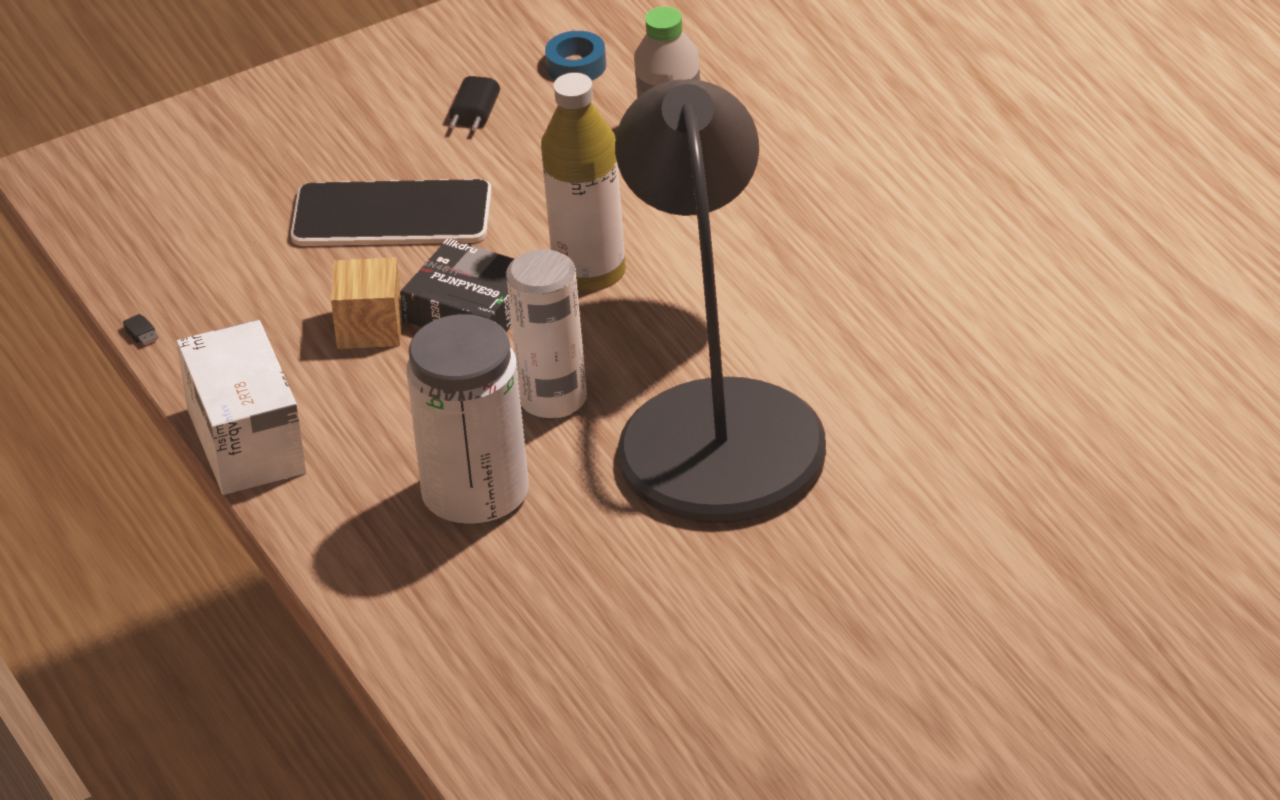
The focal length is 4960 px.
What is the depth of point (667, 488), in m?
3.774
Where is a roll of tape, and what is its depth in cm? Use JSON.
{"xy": [575, 47], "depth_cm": 422.9}
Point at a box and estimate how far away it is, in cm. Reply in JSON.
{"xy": [241, 407], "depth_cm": 379.6}
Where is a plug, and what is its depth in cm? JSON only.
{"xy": [140, 329], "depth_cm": 397.6}
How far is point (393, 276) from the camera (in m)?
3.940
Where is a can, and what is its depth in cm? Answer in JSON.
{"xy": [547, 333], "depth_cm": 381.1}
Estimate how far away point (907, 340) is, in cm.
391.8
